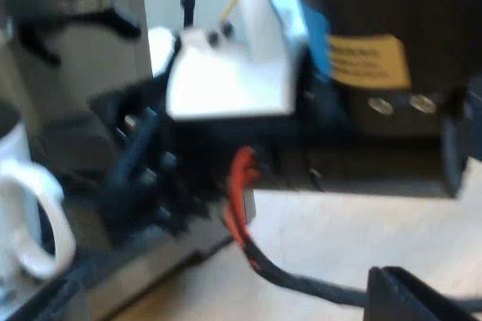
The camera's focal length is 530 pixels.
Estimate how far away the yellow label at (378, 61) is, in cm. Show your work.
Actual span ≈ 2.2 cm
Opposite edges: (332, 63), (405, 61)
Span in pixels = √((405 − 332)² + (63 − 61)²) = 73 px
Distance from the camera = focal length × actual span ÷ span in pixels = 530 × 2.2 ÷ 73 = 16.0 cm
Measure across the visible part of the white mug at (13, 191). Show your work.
Actual span ≈ 10.7 cm
Opposite edges: (13, 108), (14, 274)
Span in pixels = √((14 − 13)² + (274 − 108)²) = 166 px
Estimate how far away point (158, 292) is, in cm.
42.5
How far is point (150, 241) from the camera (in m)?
0.39
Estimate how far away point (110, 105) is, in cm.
23.3
